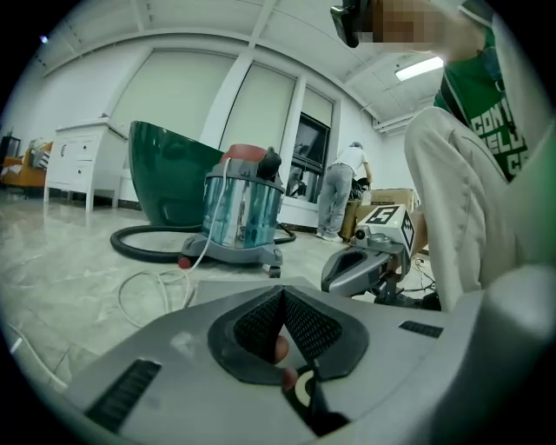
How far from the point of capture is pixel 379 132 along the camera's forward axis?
2.29 meters

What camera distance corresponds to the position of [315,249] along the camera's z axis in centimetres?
96.1

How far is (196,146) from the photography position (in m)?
0.64

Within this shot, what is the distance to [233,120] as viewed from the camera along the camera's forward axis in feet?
4.59

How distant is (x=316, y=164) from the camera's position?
207.3cm

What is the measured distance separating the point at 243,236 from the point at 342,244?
1.25 meters

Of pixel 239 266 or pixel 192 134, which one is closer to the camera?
pixel 239 266

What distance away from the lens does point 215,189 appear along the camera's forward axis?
39.9cm

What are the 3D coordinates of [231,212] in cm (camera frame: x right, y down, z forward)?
(-15.4, -3.1, 39.6)

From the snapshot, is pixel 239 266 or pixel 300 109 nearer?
pixel 239 266

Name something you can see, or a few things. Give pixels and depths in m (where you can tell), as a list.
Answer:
- green tub (165, 173): 0.587 m
- ring (304, 390)

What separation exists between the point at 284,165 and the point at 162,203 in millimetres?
1384

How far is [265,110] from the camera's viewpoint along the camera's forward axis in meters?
1.53

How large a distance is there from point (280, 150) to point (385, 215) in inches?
72.05

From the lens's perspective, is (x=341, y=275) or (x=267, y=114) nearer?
(x=341, y=275)

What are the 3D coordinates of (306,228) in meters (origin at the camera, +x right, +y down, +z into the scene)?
(0.364, 0.082, 1.844)

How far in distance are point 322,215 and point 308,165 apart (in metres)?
0.96

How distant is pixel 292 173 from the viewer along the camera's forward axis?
196.3 cm
